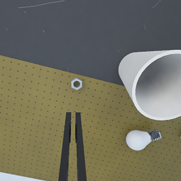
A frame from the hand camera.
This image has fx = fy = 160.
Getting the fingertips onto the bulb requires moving 10.7 cm to the right, 7.8 cm down and 9.1 cm forward.
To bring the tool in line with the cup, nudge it right.
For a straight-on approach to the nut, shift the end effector 0.2 cm to the right and 0.1 cm up.
